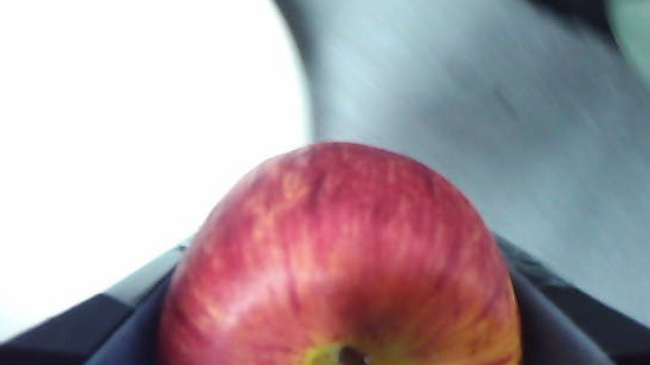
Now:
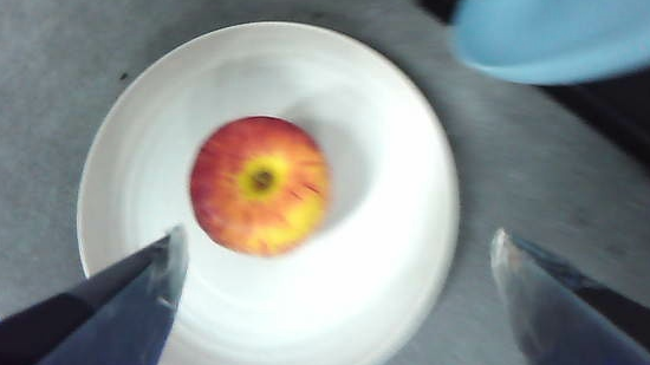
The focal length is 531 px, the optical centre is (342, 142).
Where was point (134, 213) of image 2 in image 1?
out of view
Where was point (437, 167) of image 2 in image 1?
[275, 33]
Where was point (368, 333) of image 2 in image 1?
hidden
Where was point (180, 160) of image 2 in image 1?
out of view
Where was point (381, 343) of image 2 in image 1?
hidden
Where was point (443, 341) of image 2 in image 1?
hidden
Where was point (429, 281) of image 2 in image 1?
hidden
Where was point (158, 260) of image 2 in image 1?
on the gripper
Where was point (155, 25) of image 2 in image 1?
out of view
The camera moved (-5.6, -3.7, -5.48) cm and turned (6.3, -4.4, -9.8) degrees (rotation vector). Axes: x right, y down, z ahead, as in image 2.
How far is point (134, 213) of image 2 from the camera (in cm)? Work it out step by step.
In image 1: out of view, so can't triangulate
Estimated depth ≈ 29.8 cm
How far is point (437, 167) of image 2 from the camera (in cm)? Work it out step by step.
In image 1: (275, 33)
Lens distortion: small
Corrected for the turn = (275, 33) rotated by (-6.3, 4.4, 9.8) degrees = (331, 87)
Disparity in x = 331 - 437 = -106 px
Pixels from centre = 331 - 342 = -11 px
Depth = (focal length · move right - pixels from centre · move ahead) / disparity = (531 · (-5.6) - (-11) · (-5.48)) / (-106) = (-2973.6 - 60.28) / (-106) = -3033.88 / (-106) = 28.6 cm
